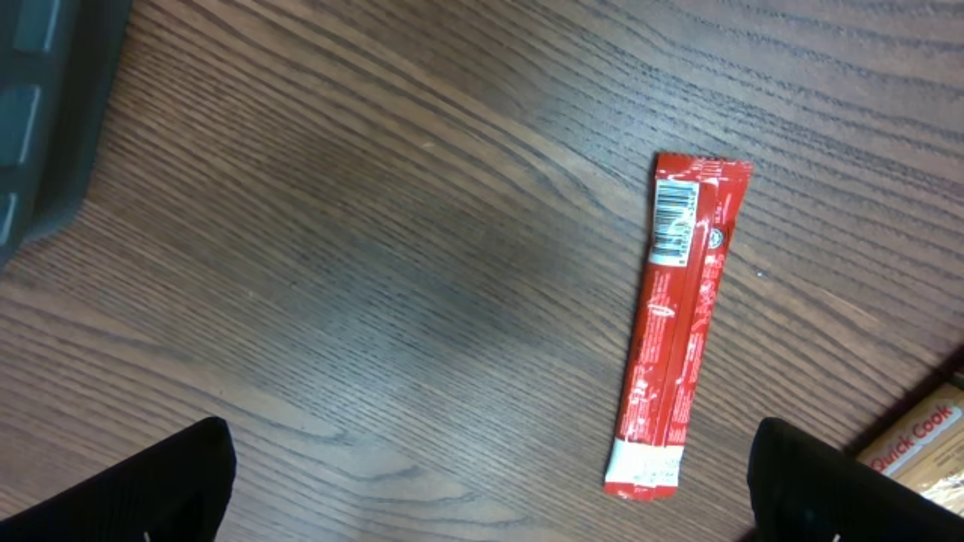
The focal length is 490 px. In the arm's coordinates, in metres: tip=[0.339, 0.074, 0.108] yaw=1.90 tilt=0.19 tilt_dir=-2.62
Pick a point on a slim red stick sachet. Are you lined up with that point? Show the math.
Slim red stick sachet: at (678, 347)
Going straight down, the gripper lands at: (492, 277)
Gap right in the image ≈ 0.079 m
Gap up in the image ≈ -0.026 m
Image right, in the arm's axes = (cos(yaw), sin(yaw)) = (cos(1.90), sin(1.90)) = (-0.323, 0.946)
Image up, in the arm's axes = (-sin(yaw), cos(yaw)) = (-0.946, -0.323)
Move = gap right × image right + gap up × image up = 0.079 × (-0.323, 0.946) + (-0.026) × (-0.946, -0.323) = (-0.001, 0.083) m
New position = tip + move = (0.339, 0.074) + (-0.001, 0.083) = (0.338, 0.157) m
Distance to move = √((-0.001)² + 0.083²) = 0.083 m
Lined up (within 0.02 m)? 0.083 ≥ 0.02, so no
